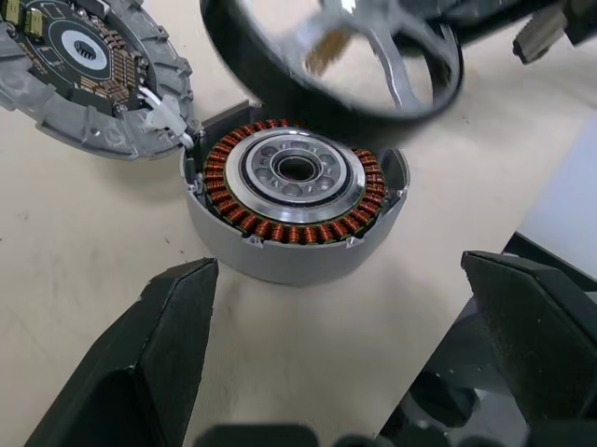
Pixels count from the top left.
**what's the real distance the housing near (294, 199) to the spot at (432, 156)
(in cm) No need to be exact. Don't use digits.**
ten centimetres

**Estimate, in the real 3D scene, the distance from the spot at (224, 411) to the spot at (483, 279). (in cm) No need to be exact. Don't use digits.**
eight centimetres

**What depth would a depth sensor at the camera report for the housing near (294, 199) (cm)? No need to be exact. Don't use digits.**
fourteen centimetres

